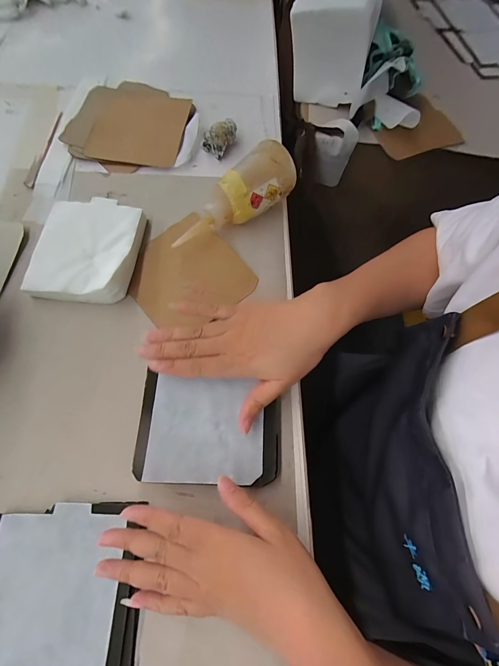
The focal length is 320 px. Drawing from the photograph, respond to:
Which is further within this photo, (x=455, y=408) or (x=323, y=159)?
(x=323, y=159)

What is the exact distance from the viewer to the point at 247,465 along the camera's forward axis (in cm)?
28.9

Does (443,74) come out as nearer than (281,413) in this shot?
No

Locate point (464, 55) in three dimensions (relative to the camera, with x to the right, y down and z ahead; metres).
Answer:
(0.414, -0.534, 0.609)

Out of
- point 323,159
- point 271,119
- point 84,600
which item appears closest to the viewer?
point 84,600

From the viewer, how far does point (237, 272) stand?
376 mm

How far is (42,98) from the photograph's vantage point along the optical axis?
18.82 inches

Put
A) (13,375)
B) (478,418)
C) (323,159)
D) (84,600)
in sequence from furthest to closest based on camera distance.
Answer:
(323,159) > (13,375) > (84,600) > (478,418)

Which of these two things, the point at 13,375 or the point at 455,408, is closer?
the point at 455,408

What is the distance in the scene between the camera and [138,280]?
14.55 inches

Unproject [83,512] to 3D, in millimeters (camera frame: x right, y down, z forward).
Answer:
(-146, 158, 278)

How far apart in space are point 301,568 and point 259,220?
0.359 meters

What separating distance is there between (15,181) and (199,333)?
335 millimetres

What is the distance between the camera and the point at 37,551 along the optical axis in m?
0.266

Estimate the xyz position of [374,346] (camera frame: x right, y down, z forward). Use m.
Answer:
(0.220, 0.023, 0.556)

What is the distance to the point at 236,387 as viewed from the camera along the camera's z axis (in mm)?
311

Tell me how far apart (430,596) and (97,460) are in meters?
0.301

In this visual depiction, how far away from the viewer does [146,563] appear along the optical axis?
23.9 cm

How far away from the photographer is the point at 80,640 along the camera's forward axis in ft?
0.808

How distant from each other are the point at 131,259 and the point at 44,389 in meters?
0.165

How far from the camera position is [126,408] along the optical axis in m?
0.316

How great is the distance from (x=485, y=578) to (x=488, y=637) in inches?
1.24

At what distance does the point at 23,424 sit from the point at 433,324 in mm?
405
